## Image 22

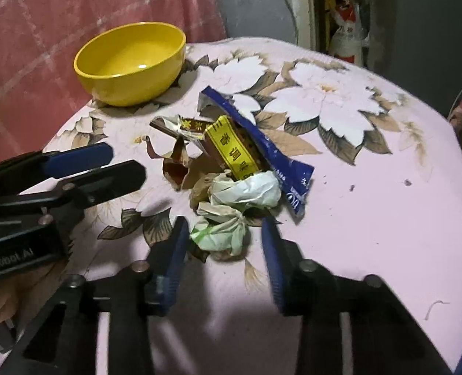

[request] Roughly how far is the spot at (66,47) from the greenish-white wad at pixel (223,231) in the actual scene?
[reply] Around 31.0 centimetres.
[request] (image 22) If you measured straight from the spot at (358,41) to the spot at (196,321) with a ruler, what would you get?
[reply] Around 159.4 centimetres.
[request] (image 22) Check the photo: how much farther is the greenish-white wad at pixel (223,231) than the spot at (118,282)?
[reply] Around 4.7 centimetres.
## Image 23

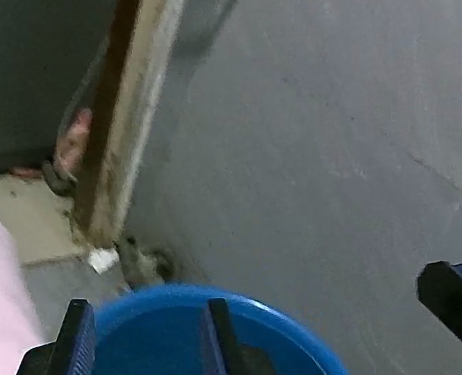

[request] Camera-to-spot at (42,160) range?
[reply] Around 121.0 centimetres.
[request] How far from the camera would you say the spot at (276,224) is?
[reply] Around 81.9 centimetres.
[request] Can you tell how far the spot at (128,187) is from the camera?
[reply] Around 98.5 centimetres.
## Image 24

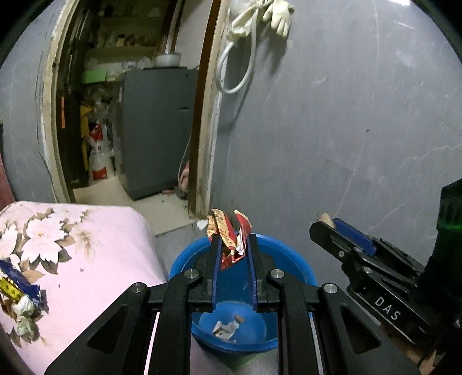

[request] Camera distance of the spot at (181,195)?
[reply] Around 120.6 centimetres.
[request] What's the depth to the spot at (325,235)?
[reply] Around 12.5 centimetres.
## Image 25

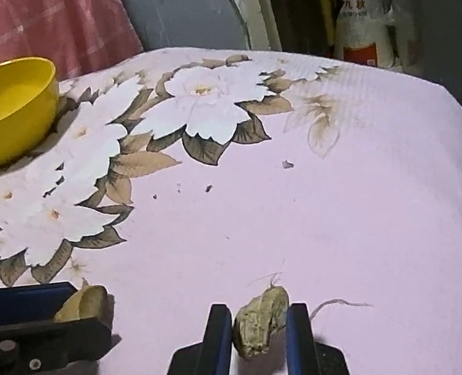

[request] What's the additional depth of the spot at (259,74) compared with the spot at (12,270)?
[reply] Around 8.5 centimetres.
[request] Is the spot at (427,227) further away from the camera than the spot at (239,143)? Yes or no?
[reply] No.
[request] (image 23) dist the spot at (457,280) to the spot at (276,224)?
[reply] Around 67.2 centimetres.
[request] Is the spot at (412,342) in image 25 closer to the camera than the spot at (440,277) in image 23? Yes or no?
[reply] Yes.
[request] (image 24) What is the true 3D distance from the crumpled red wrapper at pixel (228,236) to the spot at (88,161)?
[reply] Around 162.7 centimetres.
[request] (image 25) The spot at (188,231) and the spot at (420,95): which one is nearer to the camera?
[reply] The spot at (188,231).
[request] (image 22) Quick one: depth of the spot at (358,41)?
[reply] Around 103.7 centimetres.
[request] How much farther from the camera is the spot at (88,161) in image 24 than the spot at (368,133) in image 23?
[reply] 46.3 centimetres.
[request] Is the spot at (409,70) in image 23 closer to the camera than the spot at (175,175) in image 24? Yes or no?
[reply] Yes.
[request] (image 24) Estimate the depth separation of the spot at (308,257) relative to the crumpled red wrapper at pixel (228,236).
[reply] Around 54.5 centimetres.
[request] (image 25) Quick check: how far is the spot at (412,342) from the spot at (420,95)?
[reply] Around 20.6 centimetres.
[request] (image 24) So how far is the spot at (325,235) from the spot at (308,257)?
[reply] Around 64.0 centimetres.
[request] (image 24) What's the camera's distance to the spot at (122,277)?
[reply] Around 18.0 centimetres.
